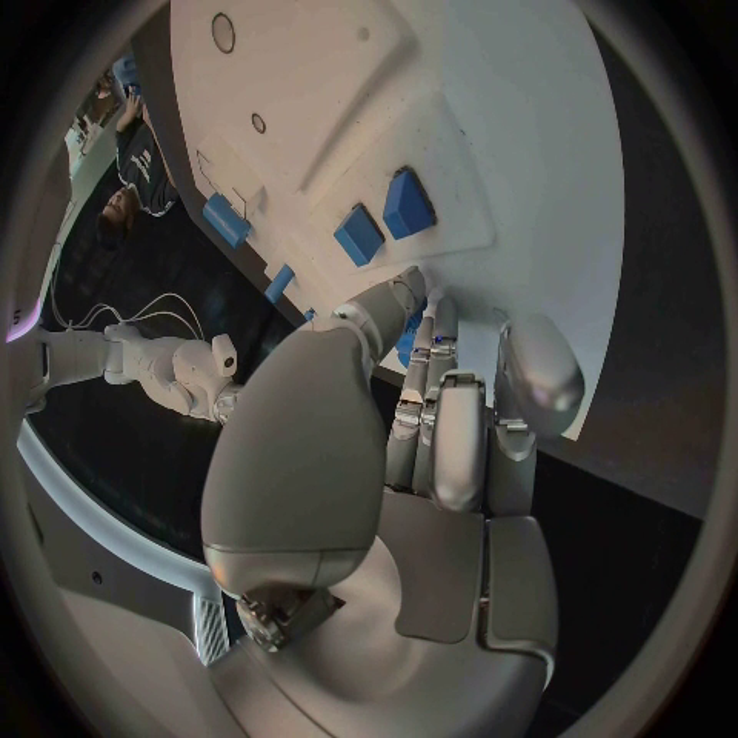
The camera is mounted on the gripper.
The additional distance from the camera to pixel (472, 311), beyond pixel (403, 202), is 5 cm.
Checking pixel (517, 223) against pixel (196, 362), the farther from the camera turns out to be pixel (196, 362).
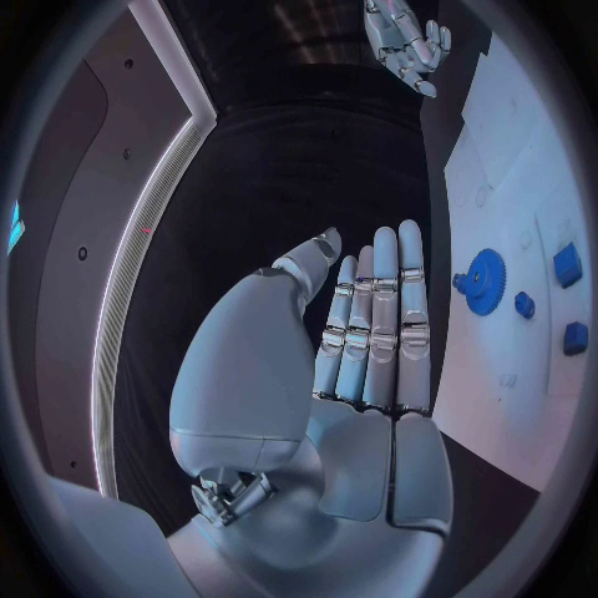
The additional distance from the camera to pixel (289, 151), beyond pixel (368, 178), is 13 cm.
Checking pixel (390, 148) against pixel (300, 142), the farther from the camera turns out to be pixel (300, 142).
